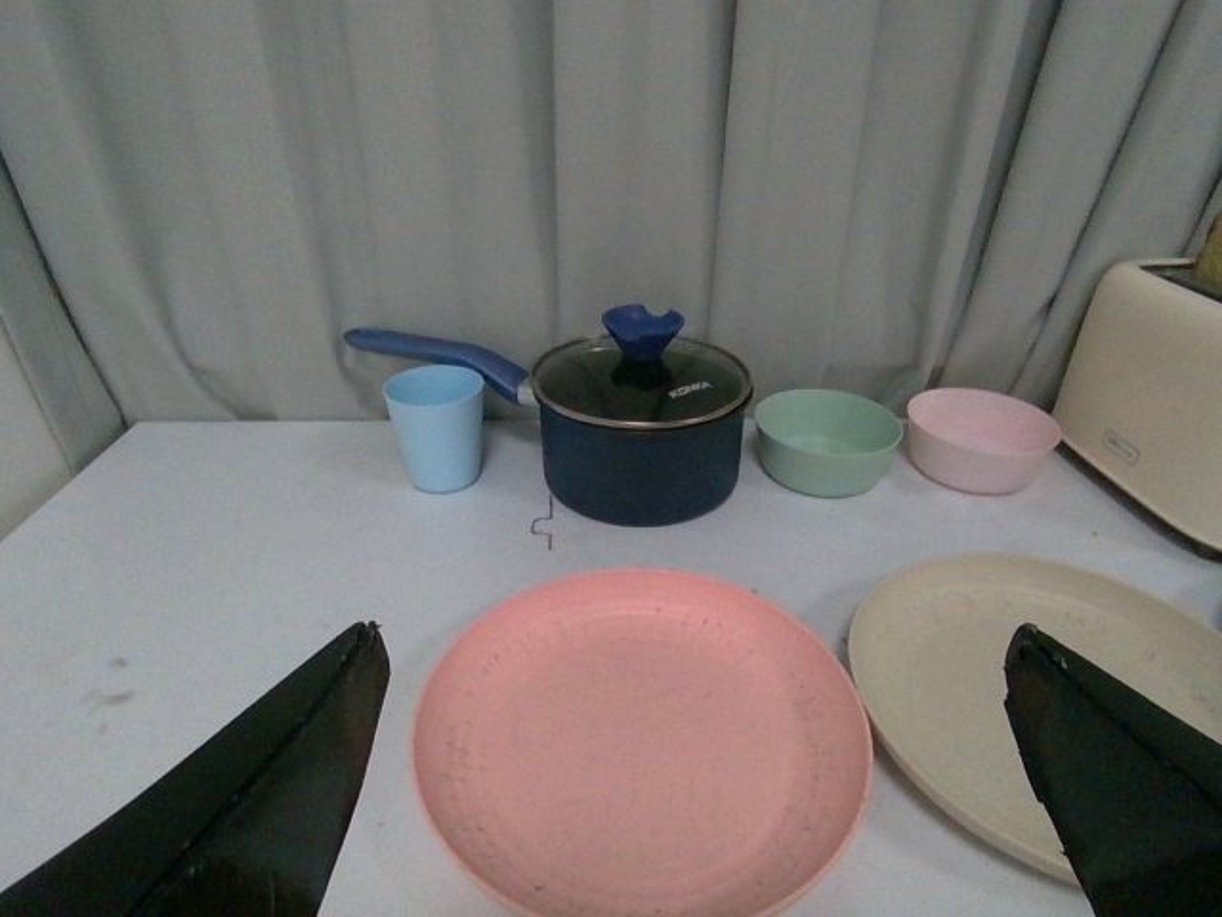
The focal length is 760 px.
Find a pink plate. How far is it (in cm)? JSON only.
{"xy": [638, 757], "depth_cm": 39.5}
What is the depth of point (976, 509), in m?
0.603
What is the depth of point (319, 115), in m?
0.559
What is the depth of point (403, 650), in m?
0.470
